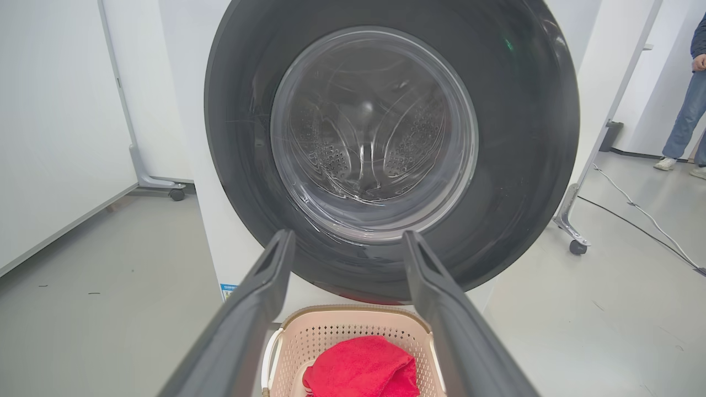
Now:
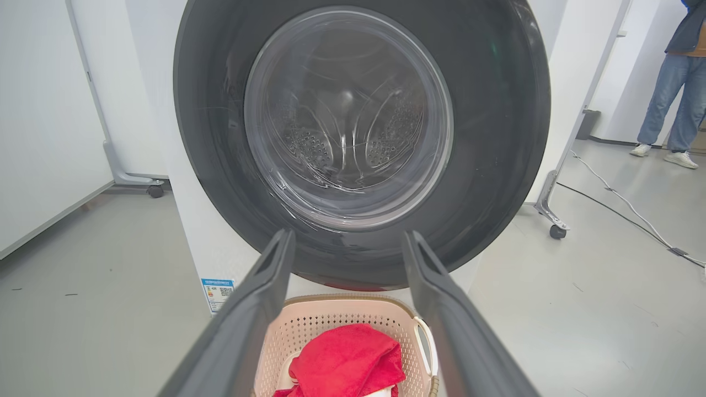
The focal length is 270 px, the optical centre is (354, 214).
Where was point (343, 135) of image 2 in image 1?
[361, 146]
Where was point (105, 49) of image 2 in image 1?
[135, 58]
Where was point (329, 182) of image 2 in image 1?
[346, 192]
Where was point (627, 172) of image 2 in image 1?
[651, 187]
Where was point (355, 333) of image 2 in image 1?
[370, 346]
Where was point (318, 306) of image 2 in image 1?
[333, 316]
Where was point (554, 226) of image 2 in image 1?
[574, 241]
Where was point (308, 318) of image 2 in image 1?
[322, 328]
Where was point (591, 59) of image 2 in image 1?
[616, 72]
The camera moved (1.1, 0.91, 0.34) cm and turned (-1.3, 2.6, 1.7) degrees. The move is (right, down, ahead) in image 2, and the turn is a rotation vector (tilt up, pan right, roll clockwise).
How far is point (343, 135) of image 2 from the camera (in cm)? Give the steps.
In image 1: (361, 146)
Lens distortion: small
Without the rotation = (361, 146) rotated by (1.3, -2.6, -1.7) degrees = (347, 139)
Disparity in x = 347 − 343 = 4 px, too small to triangulate
Depth ≈ 44.3 cm
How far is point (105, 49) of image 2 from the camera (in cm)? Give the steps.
In image 1: (135, 58)
Lens distortion: too large to triangulate
Depth ≈ 81.7 cm
